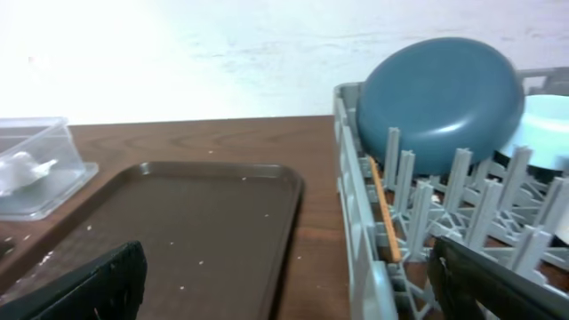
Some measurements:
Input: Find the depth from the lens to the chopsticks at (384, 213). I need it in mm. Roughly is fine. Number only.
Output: 312
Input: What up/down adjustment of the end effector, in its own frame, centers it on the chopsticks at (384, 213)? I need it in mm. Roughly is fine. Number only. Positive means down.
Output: 112
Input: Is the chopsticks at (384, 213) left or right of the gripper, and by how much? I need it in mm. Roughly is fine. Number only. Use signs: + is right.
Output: 110
